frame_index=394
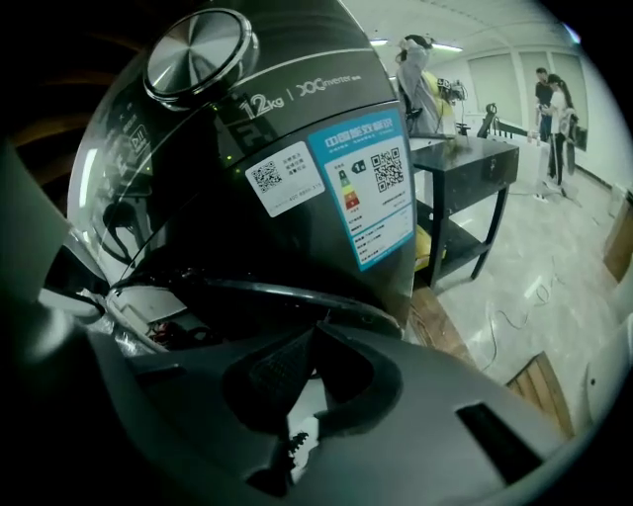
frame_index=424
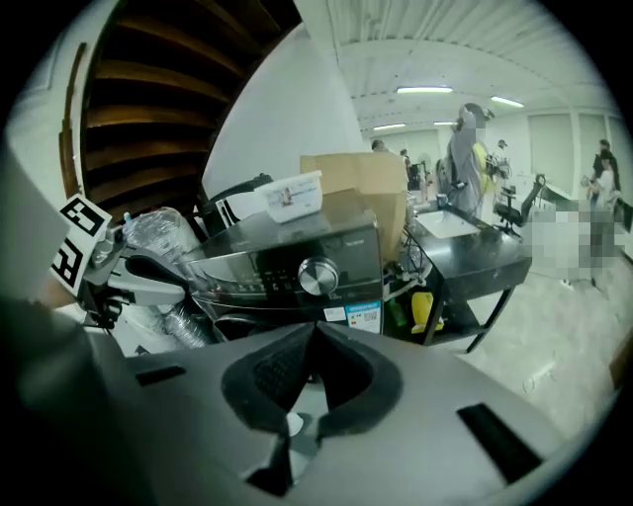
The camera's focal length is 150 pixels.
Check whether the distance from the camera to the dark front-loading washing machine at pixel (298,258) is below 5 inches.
No.
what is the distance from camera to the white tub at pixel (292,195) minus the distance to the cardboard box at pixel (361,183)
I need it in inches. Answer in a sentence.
Depth difference is -13.5 inches.
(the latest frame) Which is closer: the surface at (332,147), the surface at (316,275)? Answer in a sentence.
It looks like the surface at (316,275) is nearer.
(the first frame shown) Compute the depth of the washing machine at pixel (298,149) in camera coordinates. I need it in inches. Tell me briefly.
Depth: 2.9 inches.
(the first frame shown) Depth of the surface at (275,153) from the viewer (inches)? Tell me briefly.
Looks like 2.8 inches.
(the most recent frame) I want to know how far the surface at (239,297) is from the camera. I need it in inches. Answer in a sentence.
I'd estimate 12.0 inches.
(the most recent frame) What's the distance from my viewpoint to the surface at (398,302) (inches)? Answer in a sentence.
The surface at (398,302) sits about 35.5 inches away.
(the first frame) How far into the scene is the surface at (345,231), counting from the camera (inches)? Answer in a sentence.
It's about 4.2 inches away.
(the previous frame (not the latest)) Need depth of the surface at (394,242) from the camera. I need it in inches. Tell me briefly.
Around 4.9 inches.
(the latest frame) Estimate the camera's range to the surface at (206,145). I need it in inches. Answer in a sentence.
Its depth is about 44.9 inches.
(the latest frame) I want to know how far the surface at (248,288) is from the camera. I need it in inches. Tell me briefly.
11.1 inches.
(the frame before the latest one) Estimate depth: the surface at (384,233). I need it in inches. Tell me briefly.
Looks like 4.6 inches.
